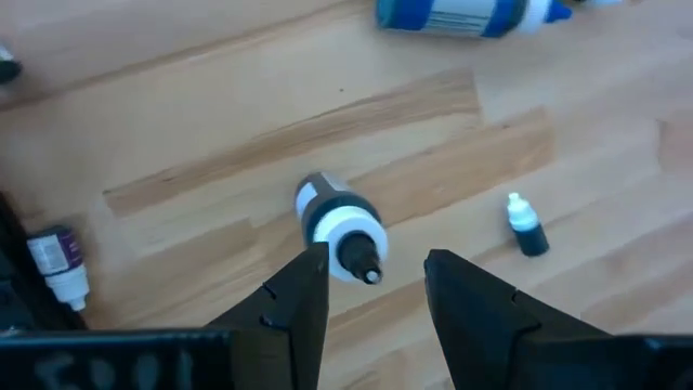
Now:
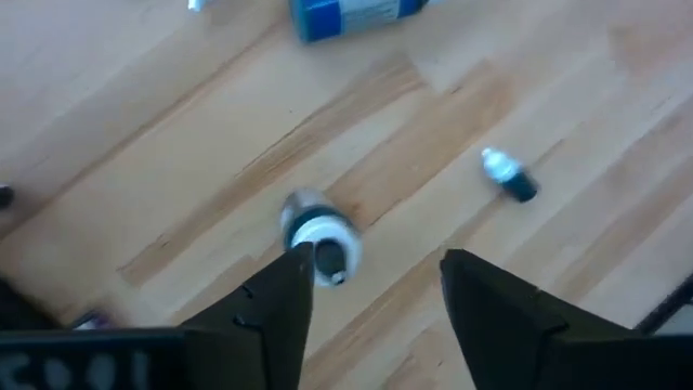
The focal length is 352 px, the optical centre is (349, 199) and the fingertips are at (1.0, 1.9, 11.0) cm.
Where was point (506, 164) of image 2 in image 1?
[528, 214]
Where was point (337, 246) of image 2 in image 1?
[371, 242]
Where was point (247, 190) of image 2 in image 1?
[269, 154]
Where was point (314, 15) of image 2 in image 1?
[404, 0]
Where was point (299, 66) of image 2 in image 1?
[363, 49]
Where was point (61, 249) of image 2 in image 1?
[49, 149]
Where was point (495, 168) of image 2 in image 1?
[516, 214]
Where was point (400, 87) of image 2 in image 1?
[454, 104]
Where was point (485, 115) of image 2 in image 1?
[523, 160]
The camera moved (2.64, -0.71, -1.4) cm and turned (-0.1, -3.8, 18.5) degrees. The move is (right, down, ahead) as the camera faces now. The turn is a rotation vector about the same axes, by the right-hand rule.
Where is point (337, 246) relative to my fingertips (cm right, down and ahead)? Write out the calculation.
Same point in image 1: (371, 242)
Lens distortion: small
Corrected for the turn = (371, 242) rotated by (0.1, 3.8, -18.5) degrees = (407, 229)
Disparity in x = 407 − 337 = 70 px
Pixels from centre = 407 − 349 = 58 px
Depth = (focal length × move right − pixels from centre × move ahead) ÷ disparity = (352 × 2.64 − 58 × (-1.4)) ÷ 70 = (929.28 − (-81.2)) ÷ 70 = 1010.48 ÷ 70 = 14.4 cm
Right of the camera = (x − centre x) × depth ÷ focal length = (337 − 349) × 14.4 ÷ 352 = -0.5 cm
Down from the camera = (y − centre y) × depth ÷ focal length = (246 − 199) × 14.4 ÷ 352 = 1.9 cm
Offset = (right, down, depth) − fingertips = (-0.5, 1.9, 14.4) − (1.0, 1.9, 11.0) = (-1.5, 0.0, 3.4) cm
Would closing now pinch that exact spot? no
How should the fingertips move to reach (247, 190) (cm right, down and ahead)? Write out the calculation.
Same point in image 1: (269, 154)
Lens distortion: small
Corrected for the turn = (269, 154) rotated by (0.1, 3.8, -18.5) degrees = (283, 178)
Disparity in x = 283 − 247 = 36 px
Pixels from centre = 283 − 349 = -66 px
Depth = (focal length × move right − pixels from centre × move ahead) ÷ disparity = (352 × 2.64 − (-66) × (-1.4)) ÷ 36 = (929.28 − 92.4) ÷ 36 = 836.88 ÷ 36 = 23.2 cm
Right of the camera = (x − centre x) × depth ÷ focal length = (247 − 349) × 23.2 ÷ 352 = -6.7 cm
Down from the camera = (y − centre y) × depth ÷ focal length = (190 − 199) × 23.2 ÷ 352 = -0.6 cm
Offset = (right, down, depth) − fingertips = (-6.7, -0.6, 23.2) − (1.0, 1.9, 11.0) = (-7.7, -2.5, 12.2) cm
Would closing now pinch that exact spot? no
